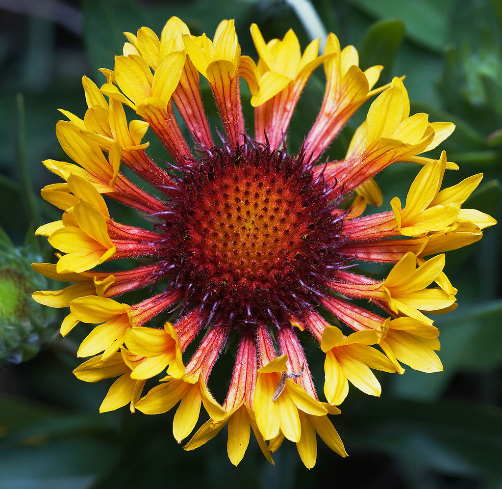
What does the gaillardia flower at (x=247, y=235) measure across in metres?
0.067m

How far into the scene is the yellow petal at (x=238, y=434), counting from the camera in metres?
0.114m

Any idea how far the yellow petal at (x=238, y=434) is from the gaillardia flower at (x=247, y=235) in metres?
0.029m

